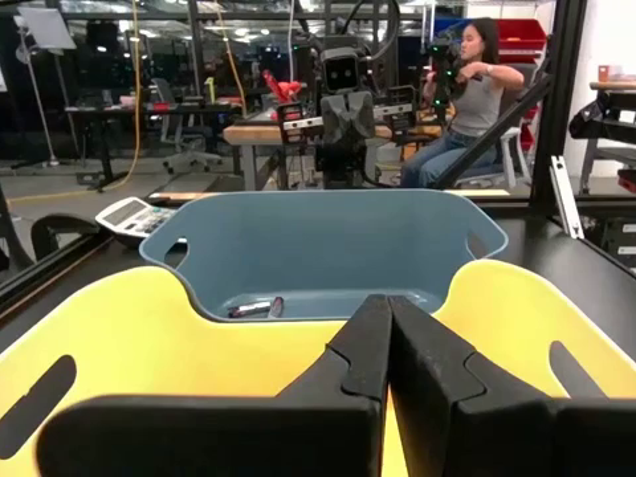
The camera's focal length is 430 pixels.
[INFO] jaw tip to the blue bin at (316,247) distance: 41.9 centimeters
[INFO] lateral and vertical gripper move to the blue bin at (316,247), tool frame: left 5.1 centimeters, down 12.9 centimeters
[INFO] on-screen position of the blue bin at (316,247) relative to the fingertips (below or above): above
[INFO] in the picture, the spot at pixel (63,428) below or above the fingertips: below
